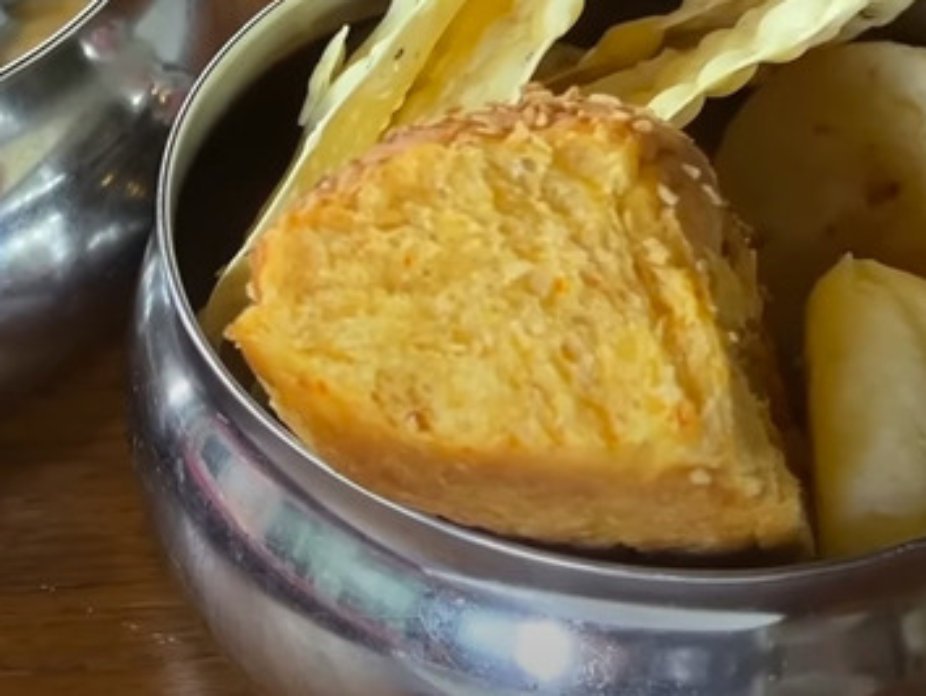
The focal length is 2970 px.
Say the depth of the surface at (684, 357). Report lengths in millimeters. 408 mm
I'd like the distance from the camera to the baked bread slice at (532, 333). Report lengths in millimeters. 412 mm
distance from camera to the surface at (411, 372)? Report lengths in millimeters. 413 mm
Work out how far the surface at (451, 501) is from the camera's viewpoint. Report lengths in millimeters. 417 mm
